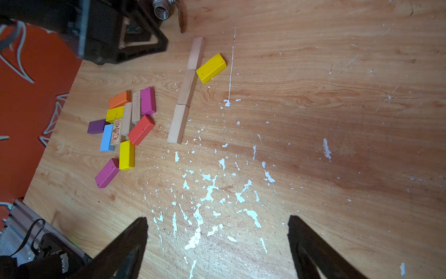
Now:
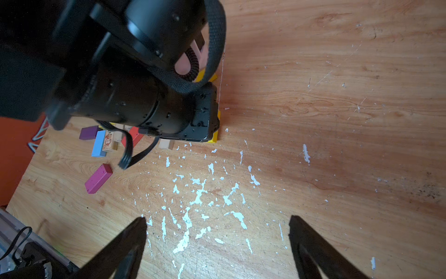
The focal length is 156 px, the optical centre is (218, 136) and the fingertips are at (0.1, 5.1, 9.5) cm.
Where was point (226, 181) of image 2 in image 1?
[238, 177]
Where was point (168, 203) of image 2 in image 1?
[178, 199]
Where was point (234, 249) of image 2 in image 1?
[248, 248]
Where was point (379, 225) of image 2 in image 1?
[411, 228]
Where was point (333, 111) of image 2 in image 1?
[359, 101]
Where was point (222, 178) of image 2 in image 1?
[234, 174]
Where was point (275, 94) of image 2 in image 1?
[291, 83]
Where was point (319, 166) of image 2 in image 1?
[341, 163]
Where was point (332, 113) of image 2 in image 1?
[358, 104]
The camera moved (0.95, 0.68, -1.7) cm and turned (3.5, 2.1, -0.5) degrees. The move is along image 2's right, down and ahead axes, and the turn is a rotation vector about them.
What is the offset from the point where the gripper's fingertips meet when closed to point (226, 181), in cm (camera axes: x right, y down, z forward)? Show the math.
Match in image 1: (238, 177)
Lens distortion: small
Without the rotation = (238, 177) rotated by (-3.5, -2.1, 0.5) degrees = (232, 187)
Parallax in x = 232 - 226 = 6 px, too small to triangulate
Estimated depth ≈ 27.6 cm
Right of the camera ≈ 1.4 cm
Down from the camera ≈ 7.4 cm
From the fingertips = (right, down, depth) - fingertips = (1.4, 7.4, 27.6) - (0.1, 5.1, 9.5) = (1.3, 2.3, 18.1) cm
Between the fingers? no
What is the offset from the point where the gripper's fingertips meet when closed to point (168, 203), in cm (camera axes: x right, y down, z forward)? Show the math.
Match in image 1: (178, 199)
Lens distortion: small
Without the rotation = (178, 199) rotated by (-3.5, -2.1, 0.5) degrees = (170, 211)
Parallax in y = 211 - 203 = 8 px, too small to triangulate
Estimated depth ≈ 29.6 cm
Right of the camera ≈ -9.5 cm
Down from the camera ≈ 11.9 cm
From the fingertips = (right, down, depth) - fingertips = (-9.5, 11.9, 29.6) - (0.1, 5.1, 9.5) = (-9.6, 6.8, 20.1) cm
Between the fingers? no
